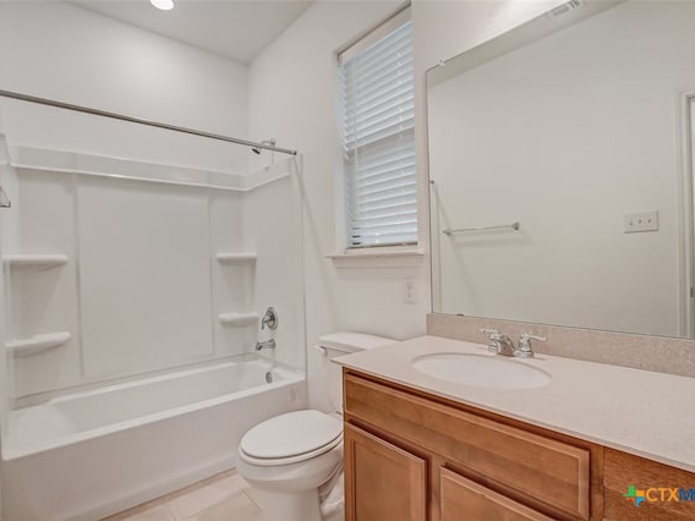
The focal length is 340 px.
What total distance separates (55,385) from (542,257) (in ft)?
9.21

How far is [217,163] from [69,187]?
1044 mm

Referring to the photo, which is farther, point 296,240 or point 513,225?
point 296,240

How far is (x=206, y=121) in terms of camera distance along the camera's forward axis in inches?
111

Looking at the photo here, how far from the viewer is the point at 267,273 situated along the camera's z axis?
2780mm

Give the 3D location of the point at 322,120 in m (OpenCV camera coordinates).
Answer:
(-0.17, -0.90, 2.21)

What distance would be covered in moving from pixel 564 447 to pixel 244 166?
9.60 ft

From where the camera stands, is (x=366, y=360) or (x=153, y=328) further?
(x=153, y=328)

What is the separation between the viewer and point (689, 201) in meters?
1.02

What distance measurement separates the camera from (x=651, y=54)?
108 cm

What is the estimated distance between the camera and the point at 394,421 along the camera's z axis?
1.07 metres

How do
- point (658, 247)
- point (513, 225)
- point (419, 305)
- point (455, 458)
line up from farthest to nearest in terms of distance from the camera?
point (419, 305)
point (513, 225)
point (658, 247)
point (455, 458)

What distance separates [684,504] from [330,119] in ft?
7.00

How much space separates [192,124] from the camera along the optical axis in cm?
276

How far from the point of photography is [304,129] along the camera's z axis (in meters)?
2.37

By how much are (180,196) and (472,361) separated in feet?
7.96

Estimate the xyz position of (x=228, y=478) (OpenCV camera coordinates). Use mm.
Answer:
(-691, 1259, 1965)

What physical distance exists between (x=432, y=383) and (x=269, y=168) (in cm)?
218

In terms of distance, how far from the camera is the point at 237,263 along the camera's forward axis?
9.68 ft

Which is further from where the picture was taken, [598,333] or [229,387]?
[229,387]

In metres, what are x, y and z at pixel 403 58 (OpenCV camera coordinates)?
(0.29, -1.07, 1.83)

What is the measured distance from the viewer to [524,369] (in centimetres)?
118

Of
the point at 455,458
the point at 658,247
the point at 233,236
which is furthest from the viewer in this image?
the point at 233,236
